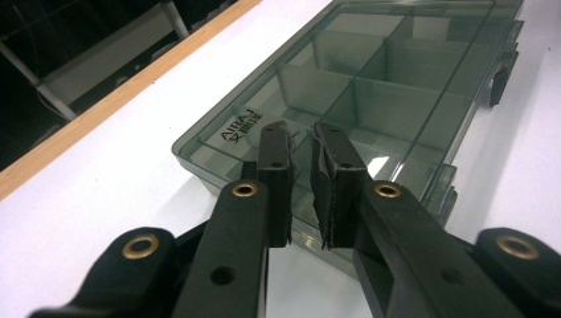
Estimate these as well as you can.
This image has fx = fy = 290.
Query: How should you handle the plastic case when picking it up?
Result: Grip it gently but firmly and keep it level, so the plastic doesn't crack and the lid doesn't come open.
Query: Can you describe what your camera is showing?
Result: Your black gripper jaws are in front of a translucent grey-green plastic case with divided compartments, lying on a white table with a wooden edge.
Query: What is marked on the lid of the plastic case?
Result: Dark lettering reading AIRAJ, with Chinese characters
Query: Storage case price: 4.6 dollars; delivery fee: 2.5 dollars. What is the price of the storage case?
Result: 4.6 dollars
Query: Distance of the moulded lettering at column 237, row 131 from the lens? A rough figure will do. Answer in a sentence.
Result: Its depth is about 16 cm.
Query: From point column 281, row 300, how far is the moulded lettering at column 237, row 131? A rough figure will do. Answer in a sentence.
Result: It's about 9 cm.
